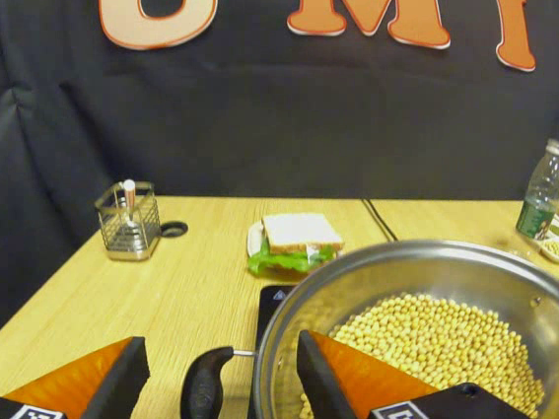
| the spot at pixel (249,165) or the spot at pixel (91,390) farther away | spot at pixel (249,165) |
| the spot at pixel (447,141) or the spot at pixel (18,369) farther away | spot at pixel (447,141) |
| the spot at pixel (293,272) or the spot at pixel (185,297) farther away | spot at pixel (293,272) |
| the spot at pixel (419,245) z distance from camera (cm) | 26 |
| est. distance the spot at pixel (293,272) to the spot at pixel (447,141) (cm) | 53 |
